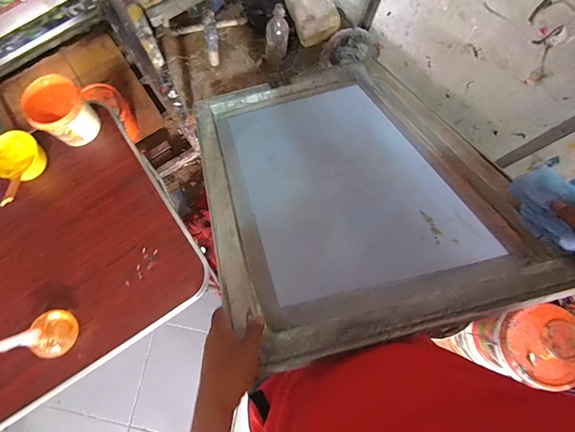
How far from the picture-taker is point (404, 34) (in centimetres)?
128.3

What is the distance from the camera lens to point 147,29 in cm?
74.1

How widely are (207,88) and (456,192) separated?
1.169 m

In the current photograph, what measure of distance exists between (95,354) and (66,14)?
84.6cm

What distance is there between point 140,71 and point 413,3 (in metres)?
1.121

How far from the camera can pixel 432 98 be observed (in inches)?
52.31

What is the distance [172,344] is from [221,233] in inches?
39.34

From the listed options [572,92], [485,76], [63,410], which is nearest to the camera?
[572,92]

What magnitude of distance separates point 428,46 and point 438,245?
98.7cm

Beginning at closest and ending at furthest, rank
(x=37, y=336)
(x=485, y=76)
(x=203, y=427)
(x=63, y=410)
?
1. (x=203, y=427)
2. (x=37, y=336)
3. (x=485, y=76)
4. (x=63, y=410)

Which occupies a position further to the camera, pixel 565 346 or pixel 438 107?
pixel 438 107

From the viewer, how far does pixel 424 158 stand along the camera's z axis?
0.647 m

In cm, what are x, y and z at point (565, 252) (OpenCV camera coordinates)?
(34.3, 4.5, 45.6)

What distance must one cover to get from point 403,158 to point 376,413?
1.501ft

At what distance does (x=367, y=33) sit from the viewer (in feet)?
4.551

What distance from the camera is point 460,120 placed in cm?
126.4

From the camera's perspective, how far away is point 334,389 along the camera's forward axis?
0.378 metres

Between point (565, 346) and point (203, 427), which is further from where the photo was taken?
point (565, 346)

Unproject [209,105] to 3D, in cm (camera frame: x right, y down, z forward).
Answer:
(-19.8, -27.5, 80.5)

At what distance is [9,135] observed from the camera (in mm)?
722

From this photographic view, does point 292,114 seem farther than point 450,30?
No

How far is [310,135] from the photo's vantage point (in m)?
0.699

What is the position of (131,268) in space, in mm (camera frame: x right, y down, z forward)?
(-358, 120, 722)
